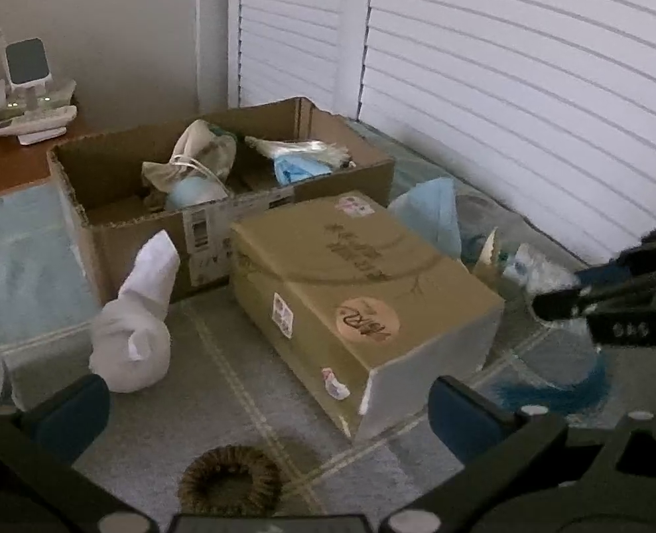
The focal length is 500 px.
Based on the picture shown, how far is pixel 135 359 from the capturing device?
220mm

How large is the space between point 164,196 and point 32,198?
0.482ft

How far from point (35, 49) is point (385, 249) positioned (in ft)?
2.139

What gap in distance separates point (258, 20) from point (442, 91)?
1.637ft

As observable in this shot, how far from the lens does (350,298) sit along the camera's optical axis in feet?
0.770

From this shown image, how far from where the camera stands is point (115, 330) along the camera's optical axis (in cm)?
23.7

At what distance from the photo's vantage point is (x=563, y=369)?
0.292 meters

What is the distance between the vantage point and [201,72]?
0.976 m

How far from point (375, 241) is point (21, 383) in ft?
0.723

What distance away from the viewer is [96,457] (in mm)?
214

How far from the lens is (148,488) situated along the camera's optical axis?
0.207 meters

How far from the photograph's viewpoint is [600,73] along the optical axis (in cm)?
34.1

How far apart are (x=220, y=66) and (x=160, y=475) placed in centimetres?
94.6

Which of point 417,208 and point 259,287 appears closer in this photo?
point 259,287

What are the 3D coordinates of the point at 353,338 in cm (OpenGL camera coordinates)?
(1.1, -3.2, -21.6)

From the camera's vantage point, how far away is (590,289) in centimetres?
24.5

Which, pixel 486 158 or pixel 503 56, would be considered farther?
pixel 486 158

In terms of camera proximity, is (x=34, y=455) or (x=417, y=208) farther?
(x=417, y=208)

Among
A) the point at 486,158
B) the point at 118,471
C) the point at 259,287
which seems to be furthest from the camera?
the point at 486,158

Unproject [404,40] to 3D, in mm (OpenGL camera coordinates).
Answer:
(92, 254, -515)

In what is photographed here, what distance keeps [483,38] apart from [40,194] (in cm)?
44.6

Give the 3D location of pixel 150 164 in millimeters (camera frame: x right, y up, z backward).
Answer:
(-135, 79, -358)

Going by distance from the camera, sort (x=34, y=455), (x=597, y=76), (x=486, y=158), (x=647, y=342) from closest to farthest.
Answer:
(x=34, y=455), (x=647, y=342), (x=597, y=76), (x=486, y=158)
